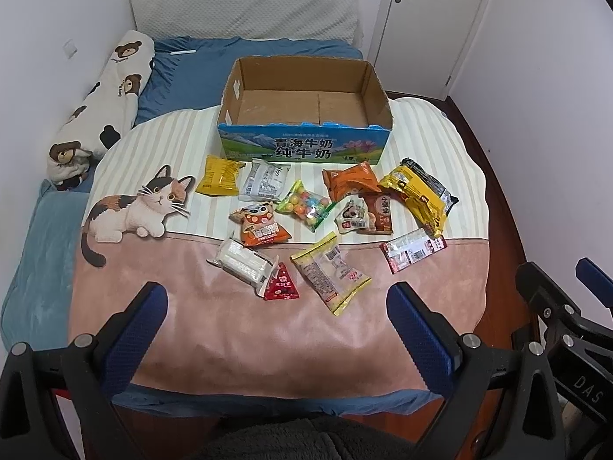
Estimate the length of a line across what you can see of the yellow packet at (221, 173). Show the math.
Actual span ~ 8.0 cm
Edges: (216, 196), (225, 158)
Apparent span = sqrt((225 - 216)**2 + (196 - 158)**2) = 39 px
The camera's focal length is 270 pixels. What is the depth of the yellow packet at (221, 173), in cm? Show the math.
Distance from the camera = focal length * actual span / apparent span = 270 * 8.0 / 39 = 55.4 cm
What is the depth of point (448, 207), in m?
0.478
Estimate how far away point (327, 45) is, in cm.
146.2
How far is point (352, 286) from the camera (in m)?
0.426
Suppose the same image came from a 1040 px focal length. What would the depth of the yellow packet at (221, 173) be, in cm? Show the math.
Distance from the camera = focal length * actual span / apparent span = 1040 * 8.0 / 39 = 213.3 cm
